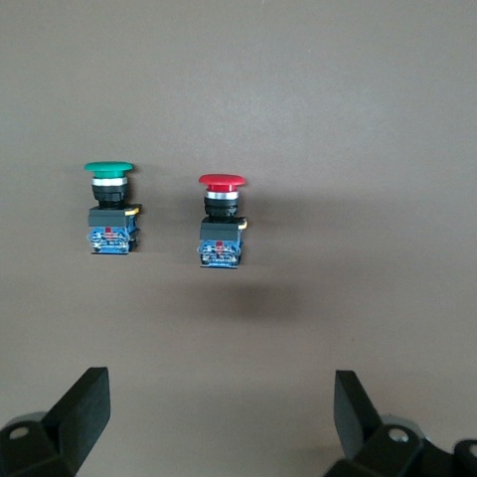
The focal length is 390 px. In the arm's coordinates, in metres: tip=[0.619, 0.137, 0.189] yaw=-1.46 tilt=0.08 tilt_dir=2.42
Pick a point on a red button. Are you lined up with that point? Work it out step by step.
Red button: at (222, 221)
Where the gripper would land: (249, 268)
Gap right in the image ≈ -0.021 m
Gap up in the image ≈ 0.048 m
Image right, in the arm's axes = (cos(yaw), sin(yaw)) = (cos(-1.46), sin(-1.46)) = (0.111, -0.994)
Image up, in the arm's axes = (-sin(yaw), cos(yaw)) = (0.994, 0.111)
Move = gap right × image right + gap up × image up = -0.021 × (0.111, -0.994) + 0.048 × (0.994, 0.111) = (0.045, 0.026) m
Goal = tip + move = (0.619, 0.137) + (0.045, 0.026) = (0.664, 0.163) m
Distance to move = √(0.045² + 0.026²) = 0.052 m
Lined up (within 0.02 m)? 0.052 ≥ 0.02, so no
